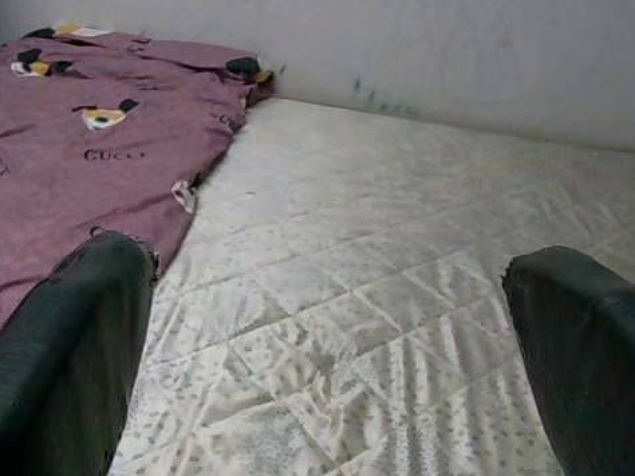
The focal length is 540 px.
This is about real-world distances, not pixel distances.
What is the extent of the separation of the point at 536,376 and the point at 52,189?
825mm

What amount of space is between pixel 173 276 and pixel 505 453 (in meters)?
0.435

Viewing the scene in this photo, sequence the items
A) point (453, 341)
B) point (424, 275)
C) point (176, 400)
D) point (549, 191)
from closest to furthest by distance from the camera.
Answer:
point (176, 400) → point (453, 341) → point (424, 275) → point (549, 191)

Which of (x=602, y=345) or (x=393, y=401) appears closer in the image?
(x=602, y=345)

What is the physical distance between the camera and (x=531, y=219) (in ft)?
3.207

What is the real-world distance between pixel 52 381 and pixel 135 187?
804mm

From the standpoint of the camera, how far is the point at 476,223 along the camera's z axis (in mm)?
938

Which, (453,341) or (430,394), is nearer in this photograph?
(430,394)

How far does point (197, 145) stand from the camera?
966mm

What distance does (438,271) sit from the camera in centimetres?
79.6

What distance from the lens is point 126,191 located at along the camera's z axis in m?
0.808

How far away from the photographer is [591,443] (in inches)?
3.09

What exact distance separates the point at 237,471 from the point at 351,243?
415 millimetres

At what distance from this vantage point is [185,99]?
1120mm

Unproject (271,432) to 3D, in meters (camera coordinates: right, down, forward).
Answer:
(-0.045, 0.188, 0.522)

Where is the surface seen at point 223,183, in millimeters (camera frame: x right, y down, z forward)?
(-163, -95, 930)

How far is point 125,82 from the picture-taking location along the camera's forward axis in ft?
3.786

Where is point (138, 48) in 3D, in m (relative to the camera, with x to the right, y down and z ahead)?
(-0.417, -0.442, 1.244)

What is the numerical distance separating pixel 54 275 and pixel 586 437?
0.080 metres

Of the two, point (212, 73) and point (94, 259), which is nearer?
point (94, 259)

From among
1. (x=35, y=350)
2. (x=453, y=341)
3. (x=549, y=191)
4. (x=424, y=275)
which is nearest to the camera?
(x=35, y=350)

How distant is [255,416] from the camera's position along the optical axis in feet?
1.757

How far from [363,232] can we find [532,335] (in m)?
0.761
